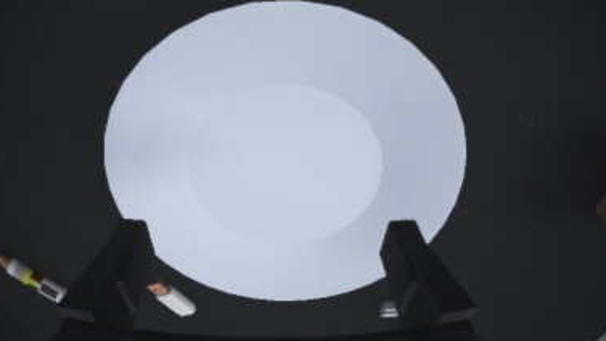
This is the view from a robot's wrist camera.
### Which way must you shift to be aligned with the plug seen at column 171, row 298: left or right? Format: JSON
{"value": "left"}

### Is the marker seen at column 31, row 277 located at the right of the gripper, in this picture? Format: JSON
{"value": false}

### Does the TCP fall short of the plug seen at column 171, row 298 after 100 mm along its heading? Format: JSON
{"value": false}

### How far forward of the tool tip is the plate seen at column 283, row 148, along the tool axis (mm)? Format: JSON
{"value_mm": 52}

